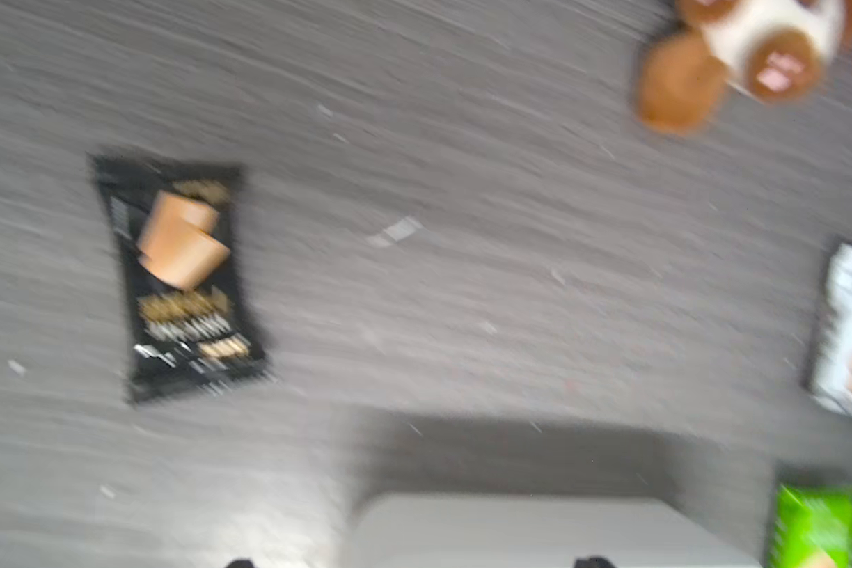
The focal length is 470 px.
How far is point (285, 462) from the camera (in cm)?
20.9
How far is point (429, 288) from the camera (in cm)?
21.6
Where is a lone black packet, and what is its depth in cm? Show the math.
Pixel: (179, 275)
Opposite edges: (166, 160), (196, 390)
Size in the image = √((196 - 166)² + (390 - 160)²) = 232 px
True size ≈ 8.9 cm
Distance = focal length × true size / size in the image = 470 × 8.9 / 232 = 18.0 cm
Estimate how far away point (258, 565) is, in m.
0.209
